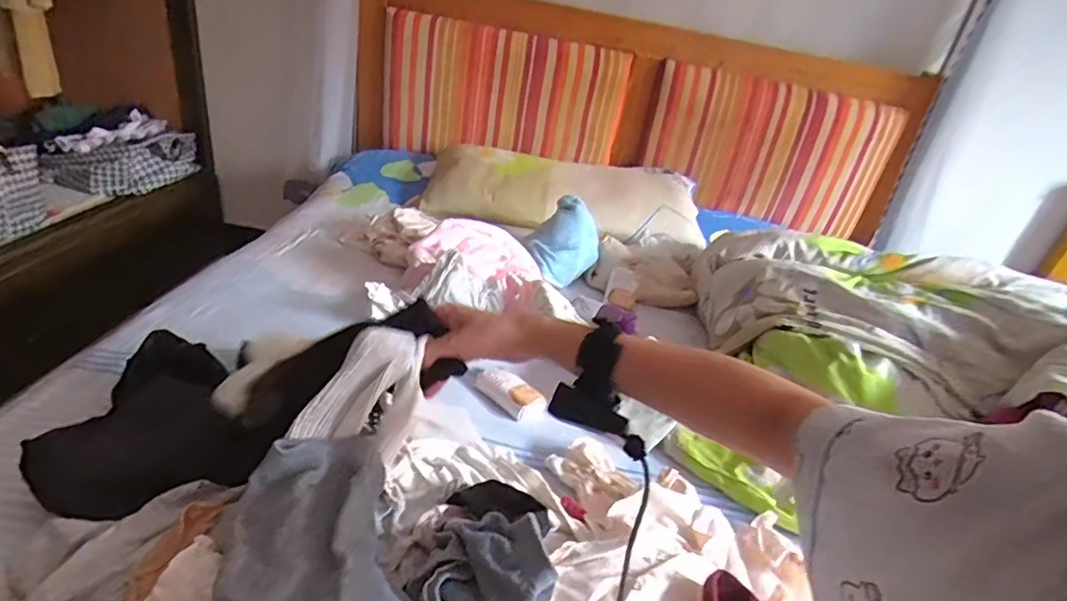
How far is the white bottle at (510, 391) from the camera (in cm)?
77.6
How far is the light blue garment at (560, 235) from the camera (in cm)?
111.7
